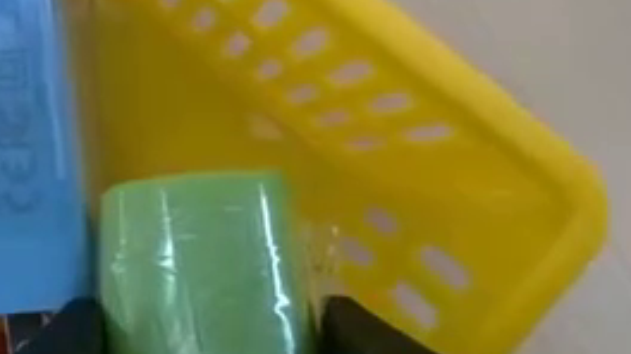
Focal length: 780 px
### Please give distance of the surface at x=22, y=197 from the surface at x=302, y=338. Measure in cm. Answer in a sentence.
The surface at x=302, y=338 lies at a distance from the surface at x=22, y=197 of about 4.1cm.

### How far off is the surface at x=41, y=276 from the surface at x=127, y=139? Measure in cm. Answer in a sentence.
The straight-line distance between the surface at x=127, y=139 and the surface at x=41, y=276 is 5.1cm.

### Depth-wise, how much farther is the surface at x=127, y=139 than the surface at x=342, y=70? Measure in cm. Answer in a sentence.
How much farther the surface at x=127, y=139 is than the surface at x=342, y=70 from the camera: 3.4cm.

### Please report the distance between the lens and the surface at x=41, y=276. Measure in cm. Answer in a sentence.
The camera is separated from the surface at x=41, y=276 by 9.9cm.

### Is the surface at x=397, y=77 more than 5cm from where the picture was taken? (Y/N)
Y

### depth from camera for the surface at x=352, y=324
Measure in cm. Answer in a sentence.
The surface at x=352, y=324 has a depth from the camera of 9.8cm.

### the depth at the surface at x=22, y=197? Measure in cm. Answer in a sentence.
The surface at x=22, y=197 has a depth from the camera of 9.8cm.

### If you stretched a string from the surface at x=342, y=70 straight to the surface at x=352, y=324, how long would it be? Measure in cm. Answer in a sentence.
Measured point to point, the surface at x=342, y=70 and the surface at x=352, y=324 are 3.5cm apart.

